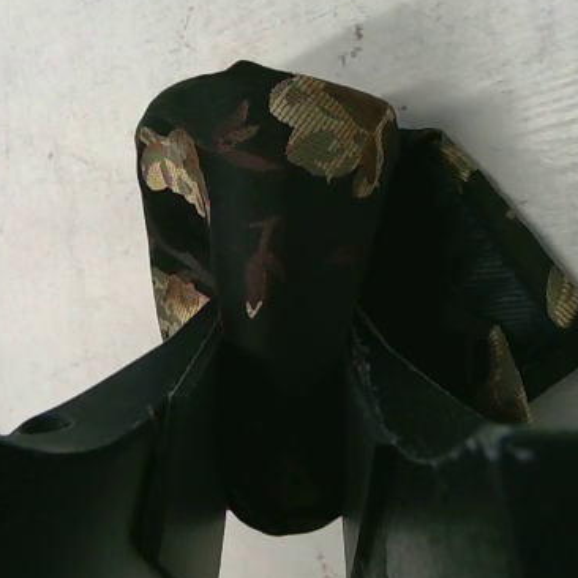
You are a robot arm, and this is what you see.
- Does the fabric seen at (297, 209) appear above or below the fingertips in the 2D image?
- The fabric seen at (297, 209) appears above the fingertips in the 2D image.
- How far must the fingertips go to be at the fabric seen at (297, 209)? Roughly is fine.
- 5 centimeters, roughly.
